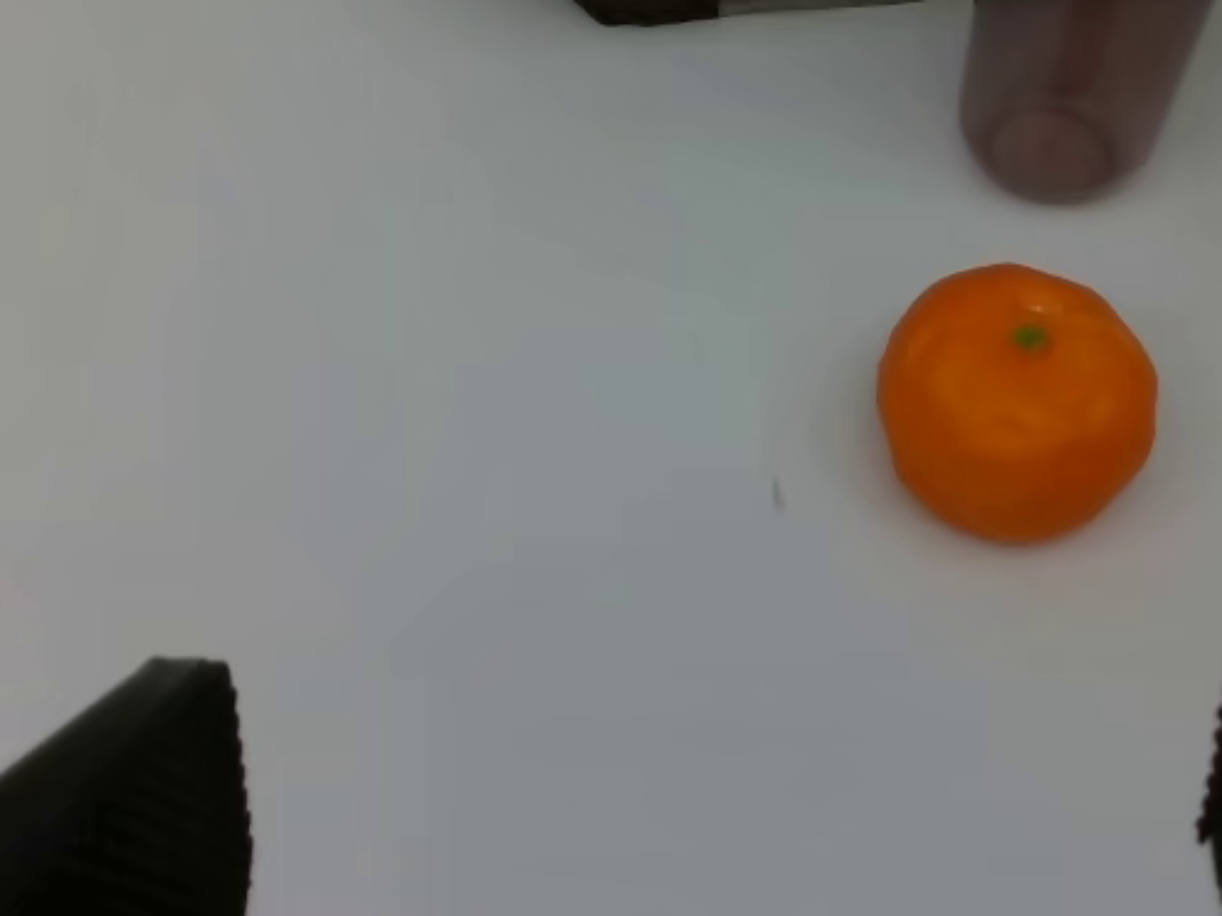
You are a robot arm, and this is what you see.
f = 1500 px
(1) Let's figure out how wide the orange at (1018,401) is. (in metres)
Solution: 0.074
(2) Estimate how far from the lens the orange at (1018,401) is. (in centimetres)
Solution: 39.2
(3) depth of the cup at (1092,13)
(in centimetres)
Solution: 42.9
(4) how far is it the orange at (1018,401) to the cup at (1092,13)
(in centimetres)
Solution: 11.8
